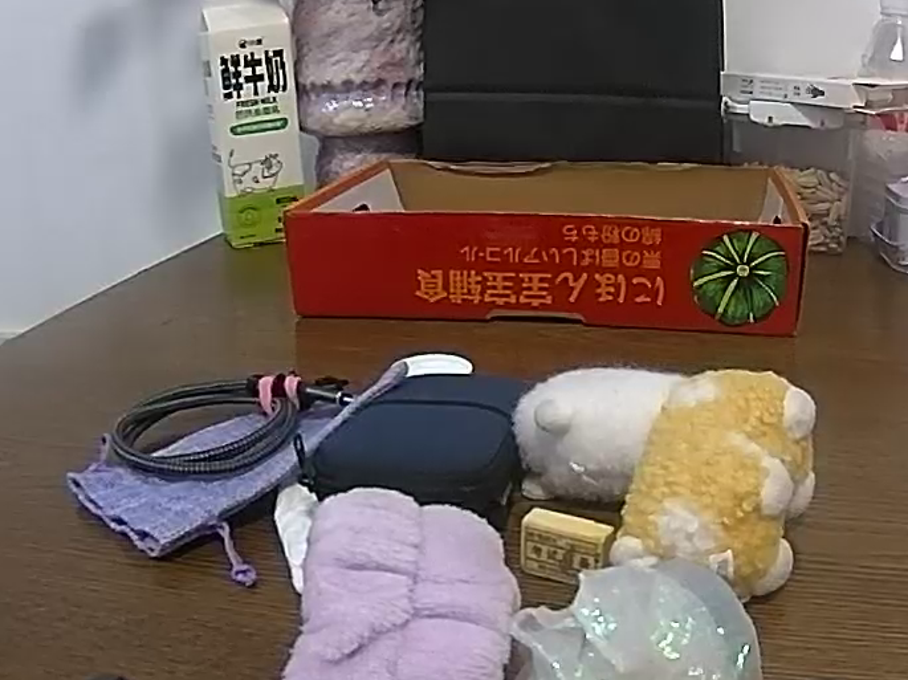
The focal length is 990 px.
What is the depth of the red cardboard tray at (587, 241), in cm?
61.5
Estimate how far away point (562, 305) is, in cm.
59.8
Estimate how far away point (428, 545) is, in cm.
26.7
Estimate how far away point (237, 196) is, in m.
0.831
